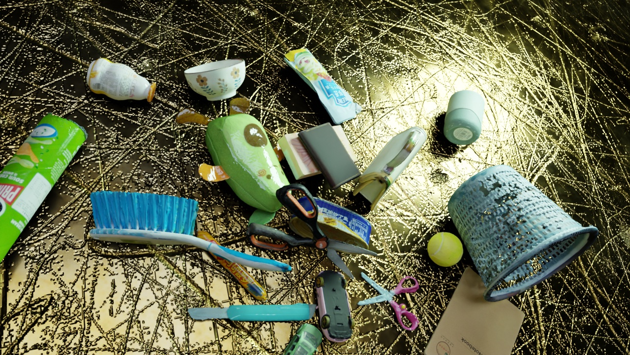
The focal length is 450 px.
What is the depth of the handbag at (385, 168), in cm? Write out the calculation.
Edges: (419, 127), (364, 197)
Real size ~ 16.8 cm
Apparent size = sqrt((419 - 364)**2 + (197 - 127)**2) = 89 px
Distance from the camera = focal length * real size / apparent size = 450 * 16.8 / 89 = 84.9 cm
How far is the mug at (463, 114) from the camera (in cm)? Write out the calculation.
Edges: (463, 90), (463, 145)
Real size ~ 12.7 cm
Apparent size = 145 - 90 = 55 px
Distance from the camera = focal length * real size / apparent size = 450 * 12.7 / 55 = 103.9 cm
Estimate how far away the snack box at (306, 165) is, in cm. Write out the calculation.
Edges: (285, 159), (348, 138)
Real size ~ 12.7 cm
Apparent size = sqrt((348 - 285)**2 + (159 - 138)**2) = 66 px
Distance from the camera = focal length * real size / apparent size = 450 * 12.7 / 66 = 86.6 cm
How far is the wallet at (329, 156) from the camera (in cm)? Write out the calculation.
Edges: (316, 126), (343, 184)
Real size ~ 12.0 cm
Apparent size = sqrt((343 - 316)**2 + (184 - 126)**2) = 64 px
Distance from the camera = focal length * real size / apparent size = 450 * 12.0 / 64 = 84.4 cm
